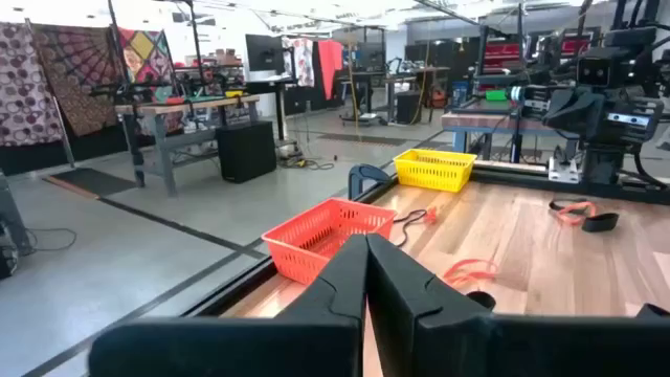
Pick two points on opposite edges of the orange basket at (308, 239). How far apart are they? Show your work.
True size ~ 16.0 cm
Edges: (275, 264), (378, 207)
Apparent size = sqrt((378 - 275)**2 + (264 - 207)**2) = 118 px
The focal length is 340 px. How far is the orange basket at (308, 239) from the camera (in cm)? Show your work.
Distance from the camera = focal length * true size / apparent size = 340 * 16.0 / 118 = 46.1 cm
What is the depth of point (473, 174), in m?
0.74
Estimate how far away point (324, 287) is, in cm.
6.9
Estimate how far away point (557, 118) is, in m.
0.47
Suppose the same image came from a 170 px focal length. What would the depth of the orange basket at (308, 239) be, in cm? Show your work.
Distance from the camera = focal length * true size / apparent size = 170 * 16.0 / 118 = 23.1 cm
